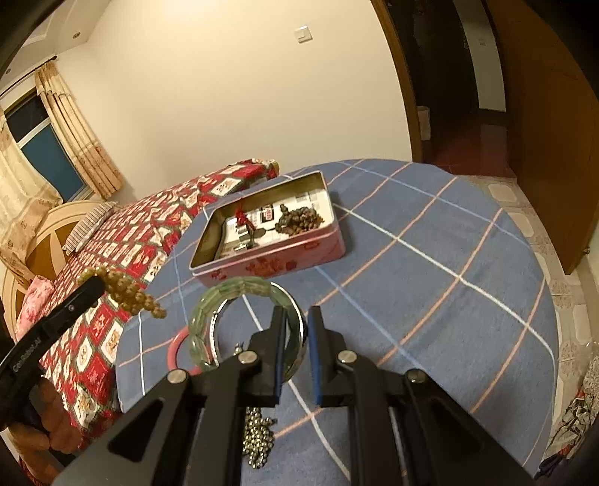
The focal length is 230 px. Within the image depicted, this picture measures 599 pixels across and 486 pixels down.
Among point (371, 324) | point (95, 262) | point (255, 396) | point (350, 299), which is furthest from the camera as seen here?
point (95, 262)

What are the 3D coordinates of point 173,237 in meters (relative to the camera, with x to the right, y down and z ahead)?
(-0.280, -0.041, 0.484)

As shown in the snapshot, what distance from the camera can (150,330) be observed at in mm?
288

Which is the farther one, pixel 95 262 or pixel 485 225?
pixel 95 262

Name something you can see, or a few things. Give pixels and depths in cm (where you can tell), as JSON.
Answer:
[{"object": "tin", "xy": [330, 239], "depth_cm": 24.6}, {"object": "tabletop", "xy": [431, 262], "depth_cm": 20.8}, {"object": "green bangle", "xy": [210, 303]}]

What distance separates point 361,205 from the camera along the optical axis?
315 millimetres

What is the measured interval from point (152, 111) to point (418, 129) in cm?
215.2

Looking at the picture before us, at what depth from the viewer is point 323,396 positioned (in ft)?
0.21

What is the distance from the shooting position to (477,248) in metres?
0.18

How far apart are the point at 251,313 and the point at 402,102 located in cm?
136.4

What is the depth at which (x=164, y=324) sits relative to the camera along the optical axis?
0.29 metres

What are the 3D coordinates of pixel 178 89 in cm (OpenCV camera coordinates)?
(-90.4, -131.3, 129.7)

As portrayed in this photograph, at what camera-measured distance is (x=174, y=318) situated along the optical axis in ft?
0.96

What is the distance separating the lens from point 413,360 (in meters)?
0.15

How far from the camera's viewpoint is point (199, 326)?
0.12 metres

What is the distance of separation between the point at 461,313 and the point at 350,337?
0.11 m

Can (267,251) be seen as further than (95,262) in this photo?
No

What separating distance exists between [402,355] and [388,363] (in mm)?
13
